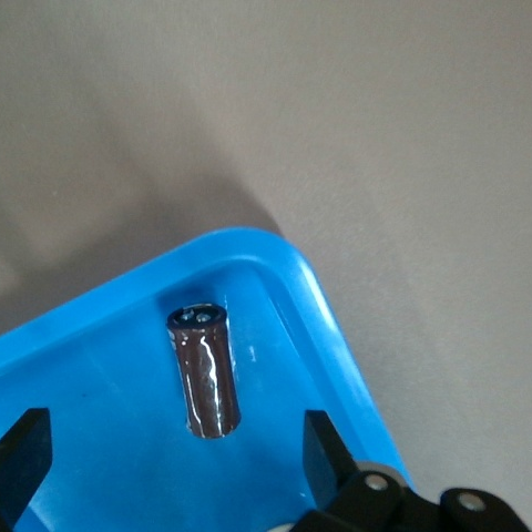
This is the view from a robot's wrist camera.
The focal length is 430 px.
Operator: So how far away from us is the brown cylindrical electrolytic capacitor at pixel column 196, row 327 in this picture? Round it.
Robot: 8 in
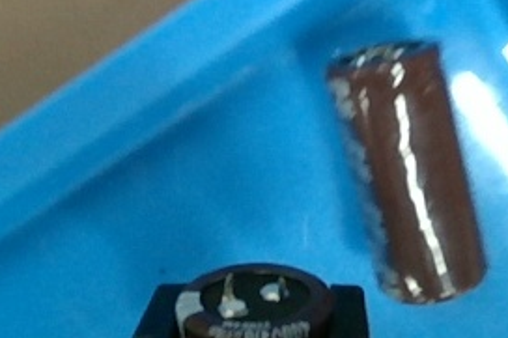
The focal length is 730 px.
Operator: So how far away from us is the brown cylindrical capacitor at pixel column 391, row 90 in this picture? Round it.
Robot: 7 in
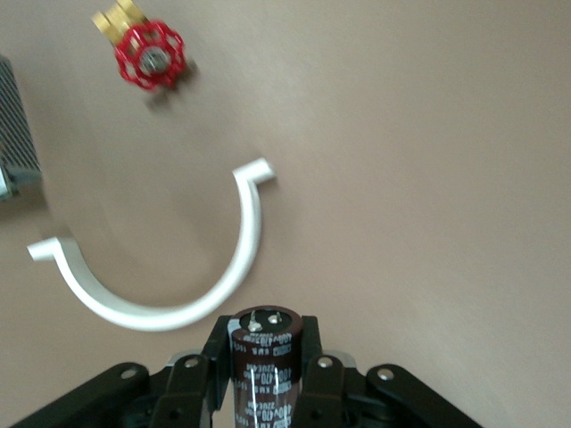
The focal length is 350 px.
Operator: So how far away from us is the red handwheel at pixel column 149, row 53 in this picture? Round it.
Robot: 10 in
